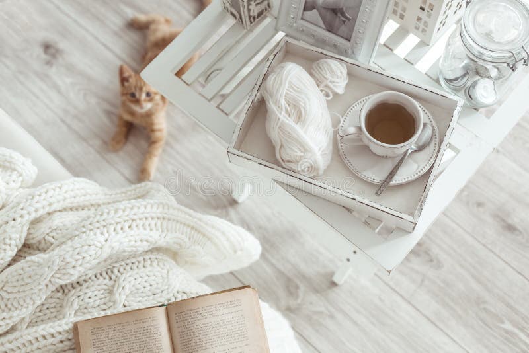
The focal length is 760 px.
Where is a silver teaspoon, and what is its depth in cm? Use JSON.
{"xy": [413, 148], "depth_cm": 106.2}
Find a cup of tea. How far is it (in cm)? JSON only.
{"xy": [386, 124], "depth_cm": 108.2}
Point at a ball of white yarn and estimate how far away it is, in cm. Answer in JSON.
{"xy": [297, 120], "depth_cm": 105.1}
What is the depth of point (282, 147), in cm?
106.7
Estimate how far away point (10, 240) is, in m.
1.065
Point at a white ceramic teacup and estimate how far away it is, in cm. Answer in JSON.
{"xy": [374, 143], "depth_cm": 104.0}
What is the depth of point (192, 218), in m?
1.132
